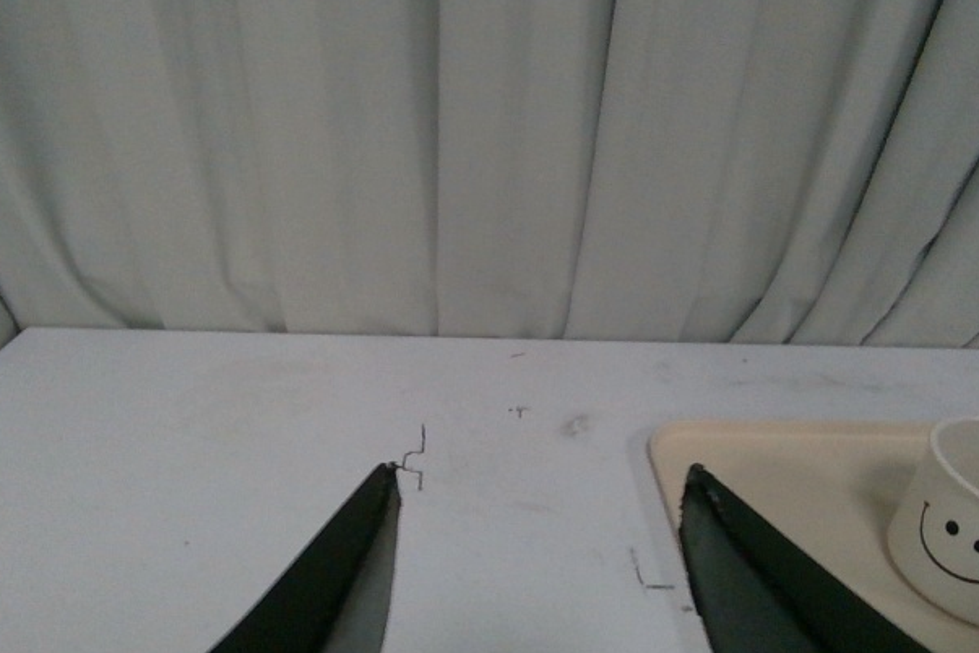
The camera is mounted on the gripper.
I'd like the distance from the camera to the mug.
A. 50.6 cm
B. 35.7 cm
=> B.
With respect to the gripper, is the mug located on the left or on the right?
A. left
B. right
=> B.
